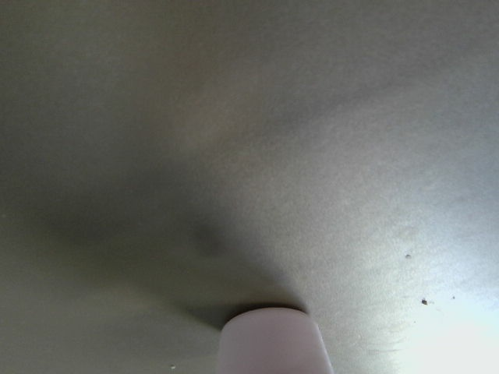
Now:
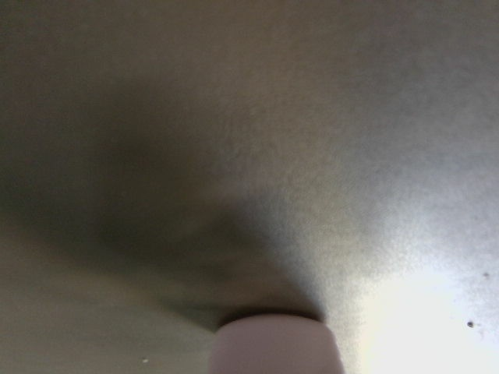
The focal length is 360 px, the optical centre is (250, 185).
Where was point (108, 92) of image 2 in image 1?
[127, 166]
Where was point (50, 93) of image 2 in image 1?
[96, 170]
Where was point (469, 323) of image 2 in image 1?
[424, 301]
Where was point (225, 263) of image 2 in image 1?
[216, 267]
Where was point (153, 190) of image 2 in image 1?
[159, 219]
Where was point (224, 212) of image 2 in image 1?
[206, 228]
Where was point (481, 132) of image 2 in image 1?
[343, 161]
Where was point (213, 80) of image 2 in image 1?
[182, 153]
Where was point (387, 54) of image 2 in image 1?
[269, 130]
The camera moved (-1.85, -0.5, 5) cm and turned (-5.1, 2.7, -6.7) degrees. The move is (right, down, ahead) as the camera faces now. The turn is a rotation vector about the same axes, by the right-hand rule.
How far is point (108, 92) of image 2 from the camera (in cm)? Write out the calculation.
Match in image 1: (127, 166)
Lens distortion: small
Without the rotation = (127, 166) rotated by (5.1, -2.7, 6.7) degrees = (111, 117)
Shift in y = 117 - 92 = 25 px
Pixels from centre = 117 - 185 = -68 px
Depth = (focal length × move down - pixels from centre × move ahead) / shift = (360 × (-0.5) - (-68) × 5) / 25 = (-180 - (-340)) / 25 = 160 / 25 = 6.4 cm
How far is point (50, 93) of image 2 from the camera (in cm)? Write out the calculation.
Match in image 1: (96, 170)
Lens distortion: small
Without the rotation = (96, 170) rotated by (5.1, -2.7, 6.7) degrees = (79, 118)
Shift in x = 79 - 50 = 29 px
Pixels from centre = 79 - 250 = -171 px
Depth = (focal length × move right - pixels from centre × move ahead) / shift = (360 × (-1.85) - (-171) × 5) / 29 = (-666 - (-855)) / 29 = 189 / 29 = 6.5 cm
